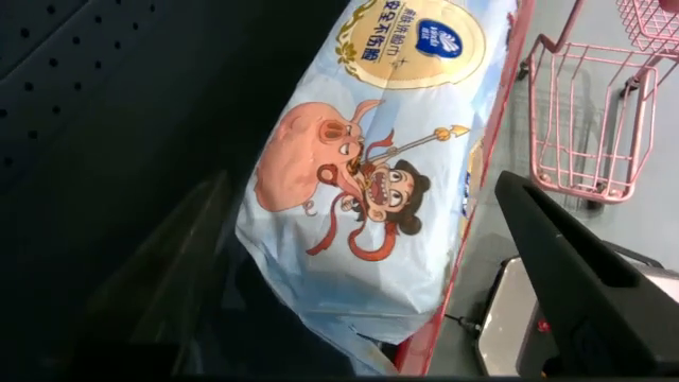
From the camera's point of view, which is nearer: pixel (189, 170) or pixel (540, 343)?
Should be pixel (189, 170).

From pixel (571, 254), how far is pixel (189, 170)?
About 25.6 cm, straight-line.

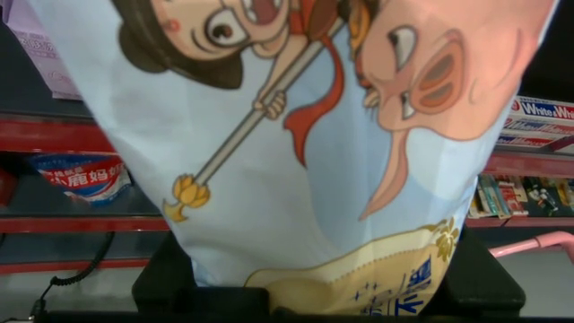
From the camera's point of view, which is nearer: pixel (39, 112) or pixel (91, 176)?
Should be pixel (39, 112).

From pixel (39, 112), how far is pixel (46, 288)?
About 91.5 cm, straight-line.

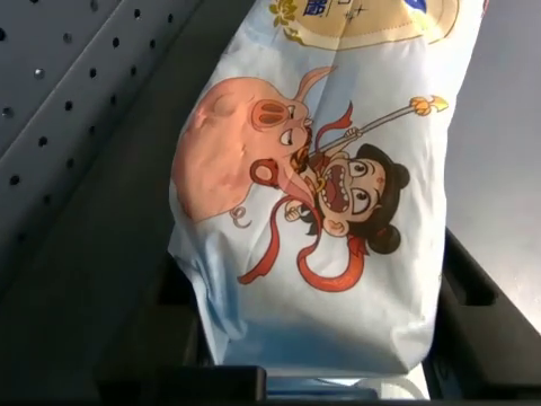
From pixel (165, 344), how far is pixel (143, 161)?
About 18.9 cm, straight-line.

